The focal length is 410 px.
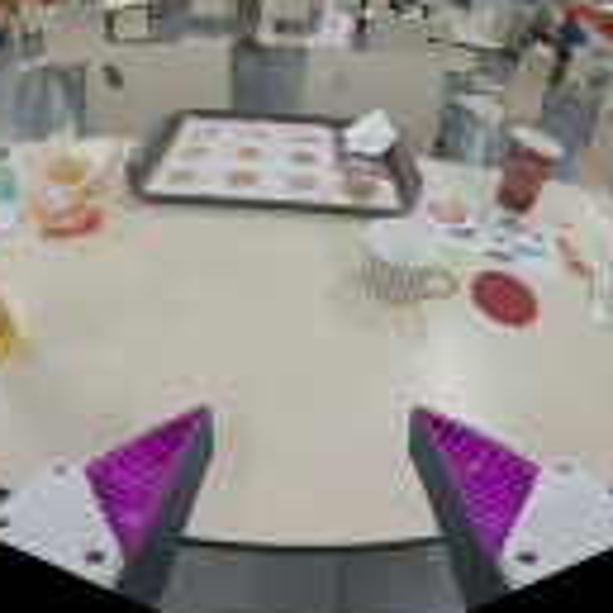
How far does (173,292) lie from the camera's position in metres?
0.415

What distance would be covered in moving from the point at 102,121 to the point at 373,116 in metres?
0.622

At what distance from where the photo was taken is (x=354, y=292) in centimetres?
44.4

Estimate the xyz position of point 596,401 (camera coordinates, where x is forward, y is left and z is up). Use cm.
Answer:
(36.3, -31.3, -11.4)

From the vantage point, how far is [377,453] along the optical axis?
1.053 ft

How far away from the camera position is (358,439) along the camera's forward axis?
32.9 cm

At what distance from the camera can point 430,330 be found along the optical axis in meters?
0.417

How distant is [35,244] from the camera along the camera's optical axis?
1.437ft

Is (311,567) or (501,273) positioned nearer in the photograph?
(501,273)

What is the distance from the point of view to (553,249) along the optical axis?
54.4cm

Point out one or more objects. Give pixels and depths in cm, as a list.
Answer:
- pale tray (258, 163): 59.4 cm
- white cup (401, 273): 39.9 cm
- red round coaster (506, 296): 46.0 cm
- round white table (235, 339): 38.6 cm
- red cup (525, 182): 54.9 cm

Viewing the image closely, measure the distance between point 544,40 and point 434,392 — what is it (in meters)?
7.259

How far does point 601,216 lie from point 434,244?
49.8cm

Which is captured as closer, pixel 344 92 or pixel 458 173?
pixel 458 173

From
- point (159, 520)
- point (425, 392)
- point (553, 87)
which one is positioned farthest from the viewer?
point (553, 87)

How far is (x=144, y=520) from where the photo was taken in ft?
0.270

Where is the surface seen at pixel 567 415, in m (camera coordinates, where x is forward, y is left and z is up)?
(0.351, -0.263, -0.119)

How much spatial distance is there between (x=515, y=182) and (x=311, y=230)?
1.087ft
